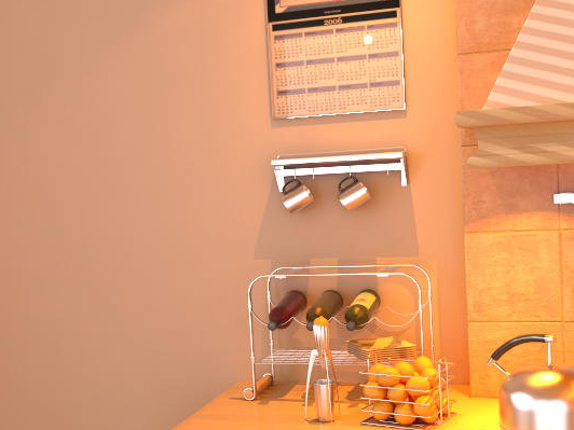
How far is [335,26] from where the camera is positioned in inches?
117

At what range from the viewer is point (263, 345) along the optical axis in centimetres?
312

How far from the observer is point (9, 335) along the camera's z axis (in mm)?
3376

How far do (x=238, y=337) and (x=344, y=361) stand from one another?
36 cm

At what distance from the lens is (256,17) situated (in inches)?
120

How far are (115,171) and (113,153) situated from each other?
62mm

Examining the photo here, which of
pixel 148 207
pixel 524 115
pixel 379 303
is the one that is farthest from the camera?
pixel 148 207

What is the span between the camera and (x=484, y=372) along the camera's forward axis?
2779 mm

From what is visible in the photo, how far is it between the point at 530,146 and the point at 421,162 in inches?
29.2

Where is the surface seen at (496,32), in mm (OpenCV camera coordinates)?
(573, -500, 2707)

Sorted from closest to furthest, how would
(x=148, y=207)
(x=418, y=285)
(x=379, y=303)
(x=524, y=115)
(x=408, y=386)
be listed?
(x=524, y=115) → (x=408, y=386) → (x=418, y=285) → (x=379, y=303) → (x=148, y=207)

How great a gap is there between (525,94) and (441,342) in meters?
0.98

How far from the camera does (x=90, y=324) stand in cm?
328

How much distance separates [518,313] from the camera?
108 inches

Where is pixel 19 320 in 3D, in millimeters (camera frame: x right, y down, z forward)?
(-958, 379, 3360)

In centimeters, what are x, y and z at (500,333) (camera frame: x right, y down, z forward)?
(60, 34, 276)

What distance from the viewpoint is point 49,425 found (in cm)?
336

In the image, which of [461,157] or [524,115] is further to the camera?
[461,157]

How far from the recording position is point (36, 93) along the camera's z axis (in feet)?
10.7

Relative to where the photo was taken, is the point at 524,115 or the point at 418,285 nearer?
the point at 524,115

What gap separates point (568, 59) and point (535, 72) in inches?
2.9

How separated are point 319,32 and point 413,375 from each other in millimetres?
1101

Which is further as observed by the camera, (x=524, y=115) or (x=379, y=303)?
(x=379, y=303)
